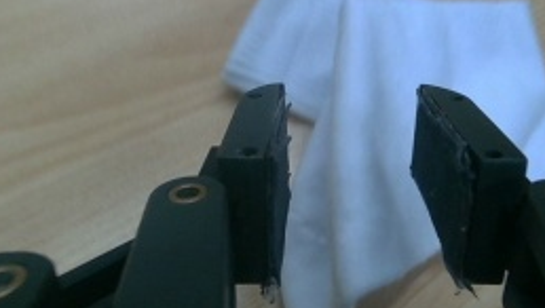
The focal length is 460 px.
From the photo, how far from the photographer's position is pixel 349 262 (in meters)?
0.10

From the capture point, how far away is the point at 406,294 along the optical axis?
0.13 meters

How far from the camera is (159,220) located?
0.07 m

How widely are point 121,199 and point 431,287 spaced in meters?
0.10

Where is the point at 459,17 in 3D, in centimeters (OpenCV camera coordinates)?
(6.6, -4.8, 15.3)

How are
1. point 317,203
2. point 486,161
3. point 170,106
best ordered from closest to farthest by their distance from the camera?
point 486,161
point 317,203
point 170,106

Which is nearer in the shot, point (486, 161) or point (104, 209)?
point (486, 161)

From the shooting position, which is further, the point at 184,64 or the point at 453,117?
the point at 184,64

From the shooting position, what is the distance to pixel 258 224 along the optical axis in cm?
8.2

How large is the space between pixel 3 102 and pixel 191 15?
0.222 feet

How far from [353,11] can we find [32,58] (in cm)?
10.8

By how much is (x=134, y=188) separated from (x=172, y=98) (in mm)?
33

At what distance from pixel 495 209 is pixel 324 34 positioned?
10.5 cm

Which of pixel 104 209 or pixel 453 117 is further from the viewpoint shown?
pixel 104 209

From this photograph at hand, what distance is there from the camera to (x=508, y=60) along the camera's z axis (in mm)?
155

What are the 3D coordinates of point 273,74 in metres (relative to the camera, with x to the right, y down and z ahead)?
(0.001, -0.027, 0.155)

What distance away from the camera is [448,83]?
14.3 centimetres

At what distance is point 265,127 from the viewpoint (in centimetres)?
8.9

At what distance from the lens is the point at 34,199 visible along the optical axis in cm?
14.1

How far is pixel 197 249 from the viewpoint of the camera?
2.52 inches

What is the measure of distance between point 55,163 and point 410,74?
11.0 centimetres

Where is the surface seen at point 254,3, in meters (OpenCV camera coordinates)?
(-0.007, -0.059, 0.177)

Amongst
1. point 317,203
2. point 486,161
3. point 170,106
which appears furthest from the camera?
point 170,106
